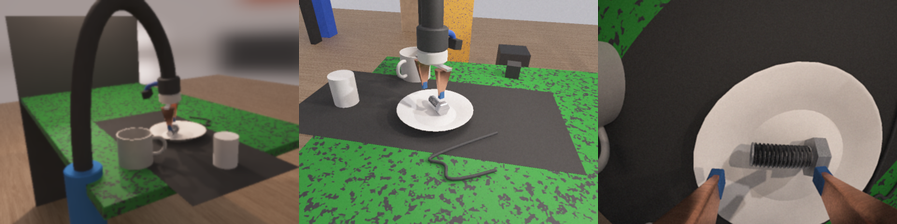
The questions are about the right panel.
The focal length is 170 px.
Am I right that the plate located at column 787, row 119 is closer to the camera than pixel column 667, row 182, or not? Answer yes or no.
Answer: yes
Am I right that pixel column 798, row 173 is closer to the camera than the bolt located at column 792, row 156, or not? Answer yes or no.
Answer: no
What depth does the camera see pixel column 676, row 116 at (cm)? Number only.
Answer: 13.7
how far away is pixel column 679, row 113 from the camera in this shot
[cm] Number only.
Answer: 13.7
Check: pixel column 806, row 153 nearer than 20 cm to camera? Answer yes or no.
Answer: yes
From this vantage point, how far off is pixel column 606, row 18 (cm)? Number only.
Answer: 11.2
